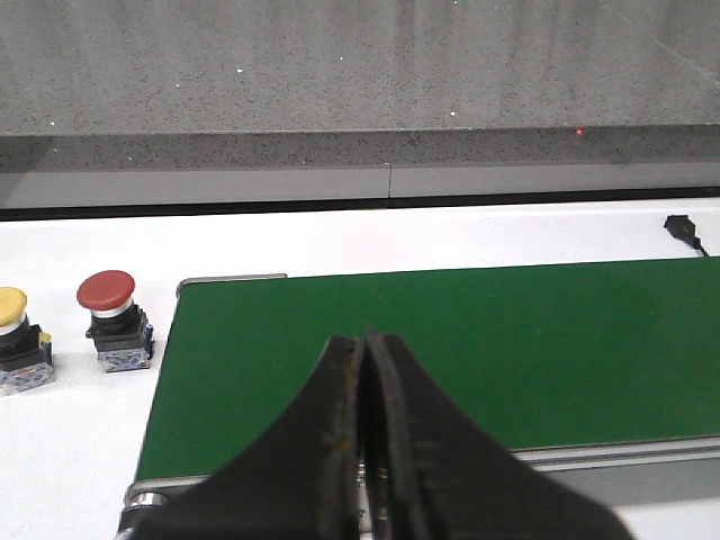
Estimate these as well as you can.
the green conveyor belt at (558, 354) camera distance (inches):
14
the yellow button at (14, 300) observed depth (inches):
15
